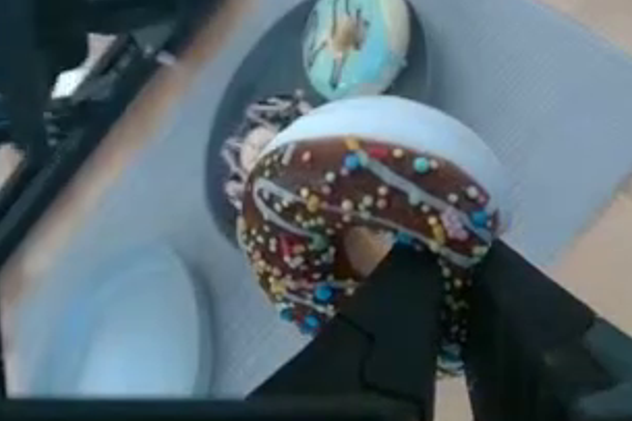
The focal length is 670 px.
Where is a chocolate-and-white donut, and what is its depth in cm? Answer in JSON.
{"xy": [380, 166], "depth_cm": 9.5}
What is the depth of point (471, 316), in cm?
9.6
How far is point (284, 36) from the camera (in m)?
0.497
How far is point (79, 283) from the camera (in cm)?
57.9
